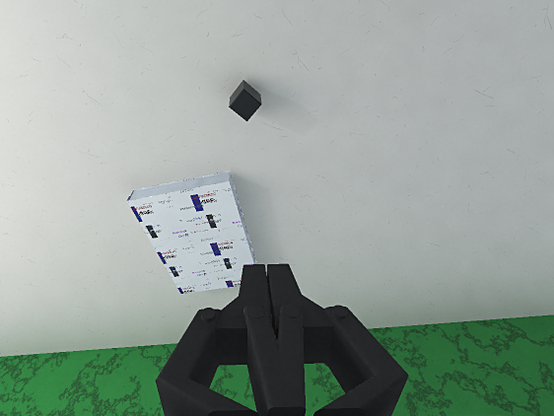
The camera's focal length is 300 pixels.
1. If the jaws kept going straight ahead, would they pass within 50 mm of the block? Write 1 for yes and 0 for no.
1
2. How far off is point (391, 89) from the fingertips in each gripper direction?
right 192 mm, up 36 mm, forward 327 mm
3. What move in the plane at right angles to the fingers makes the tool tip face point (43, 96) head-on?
left 271 mm, up 26 mm
